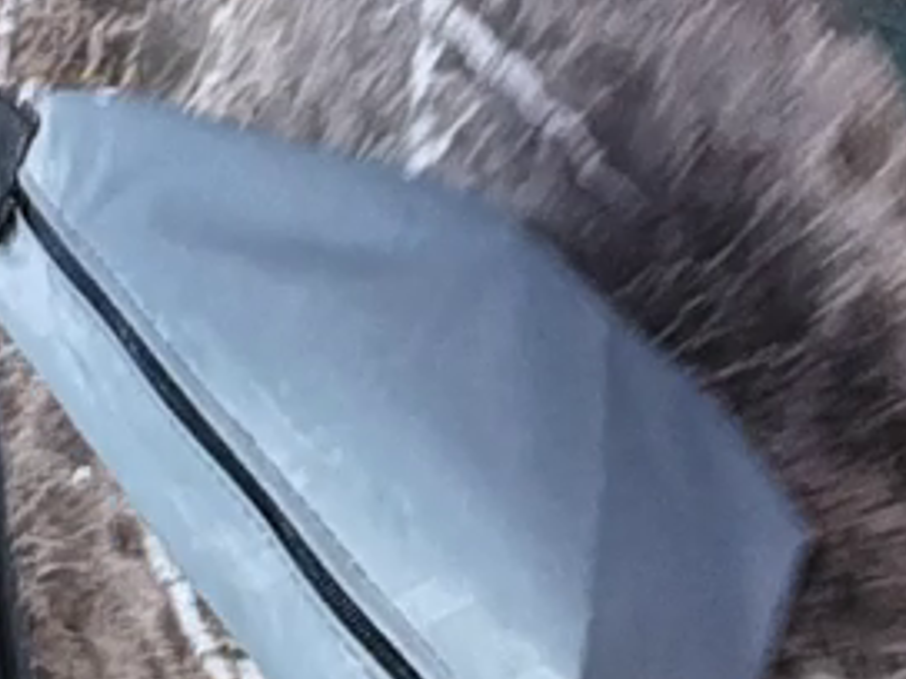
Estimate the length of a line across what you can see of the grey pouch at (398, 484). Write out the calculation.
Actual size ≈ 8.3 cm
Edge pixels: (225, 617), (617, 318)
Size in the image = √((617 - 225)² + (617 - 318)²) = 493 px
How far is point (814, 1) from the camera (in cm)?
24.7
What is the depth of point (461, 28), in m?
0.308
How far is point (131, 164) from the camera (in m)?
0.228
